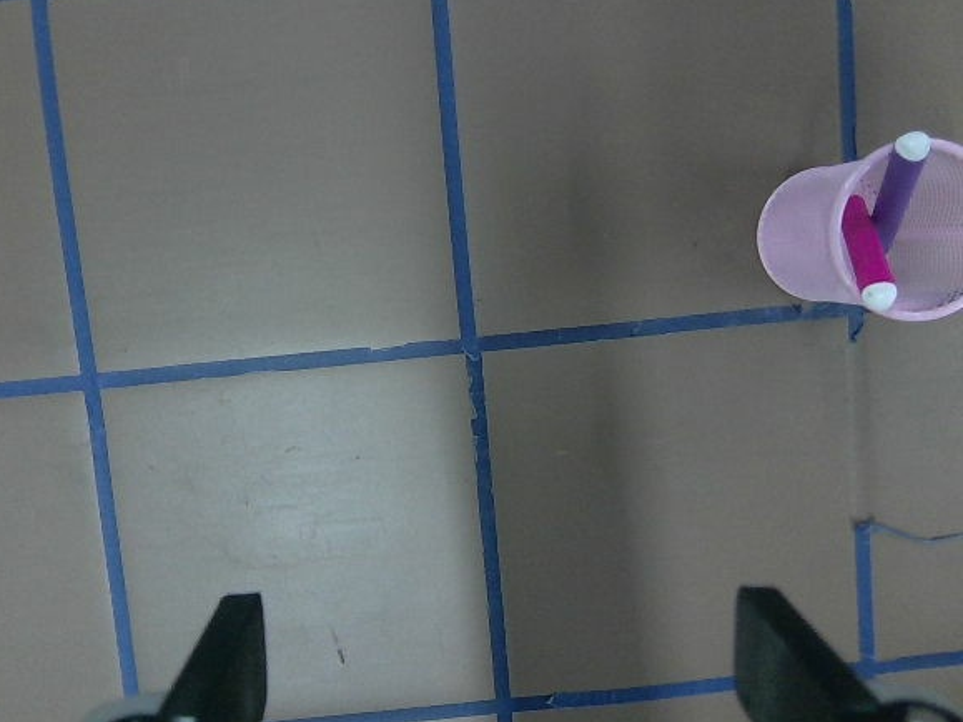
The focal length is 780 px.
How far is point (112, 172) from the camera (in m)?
0.469
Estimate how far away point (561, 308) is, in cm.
48.3
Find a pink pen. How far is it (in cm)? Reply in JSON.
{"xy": [875, 280], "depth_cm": 37.0}
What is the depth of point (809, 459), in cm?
49.8
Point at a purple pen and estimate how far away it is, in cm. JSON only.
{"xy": [908, 152], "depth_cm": 36.1}
